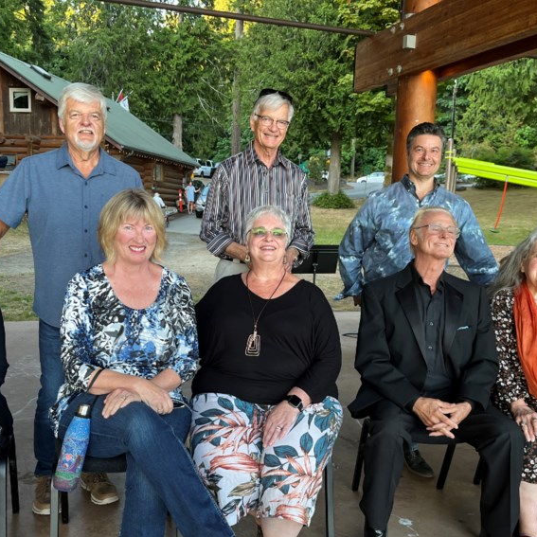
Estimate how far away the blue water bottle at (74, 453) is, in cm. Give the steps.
Endpoints: (85, 403), (64, 492)
Physical span ≈ 31.2 cm
Span in the image = sqrt((85 - 64)^2 + (492 - 403)^2) = 91 px
Focal length ≈ 650 px
Depth = focal length * physical span / span in the image = 650 * 31.2 / 91 = 222.9 cm
